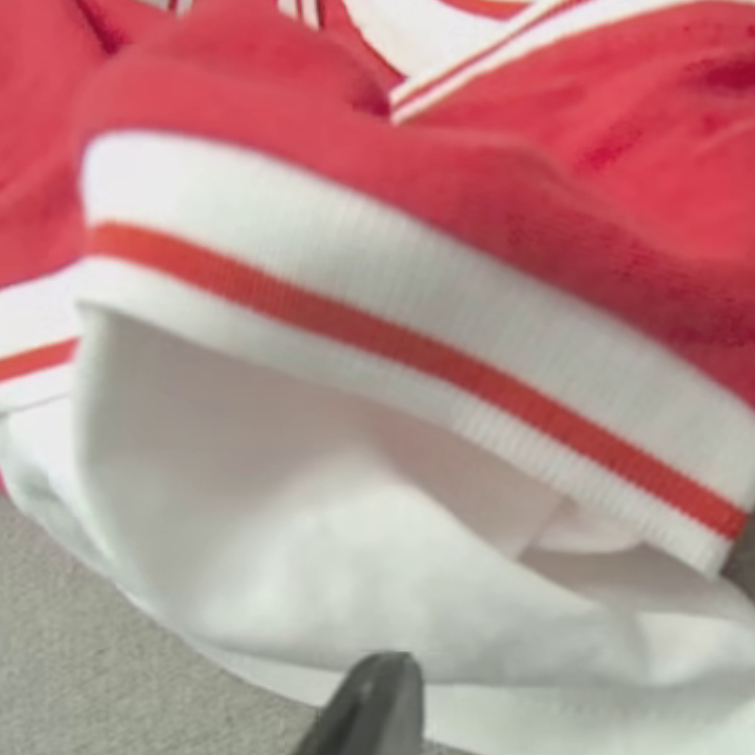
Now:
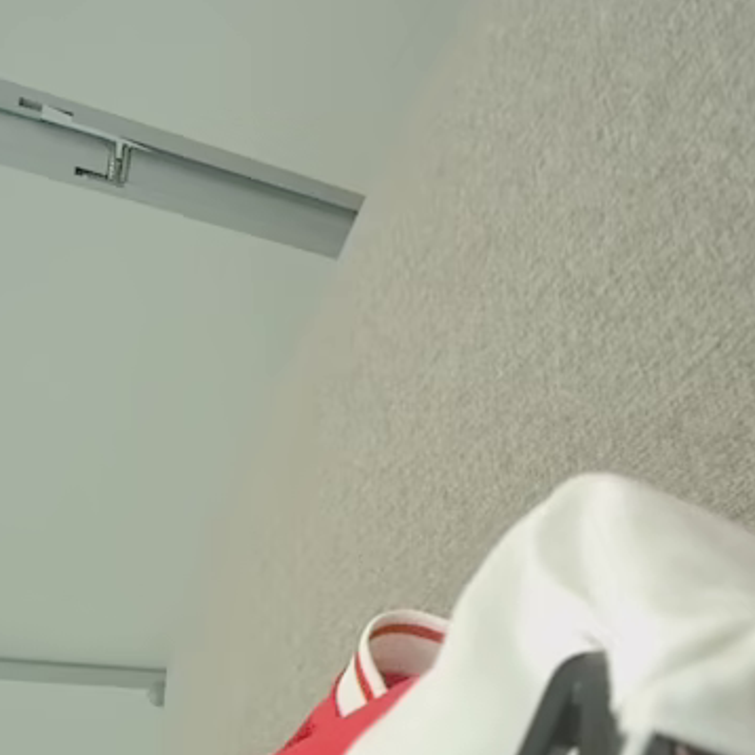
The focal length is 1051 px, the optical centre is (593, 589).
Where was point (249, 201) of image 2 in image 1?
out of view
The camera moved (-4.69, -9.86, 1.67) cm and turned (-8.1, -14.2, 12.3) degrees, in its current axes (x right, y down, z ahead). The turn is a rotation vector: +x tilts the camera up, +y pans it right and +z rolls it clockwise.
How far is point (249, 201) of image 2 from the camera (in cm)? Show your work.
Same point in image 1: out of view, so can't triangulate
Depth by eye ≈ 78.5 cm
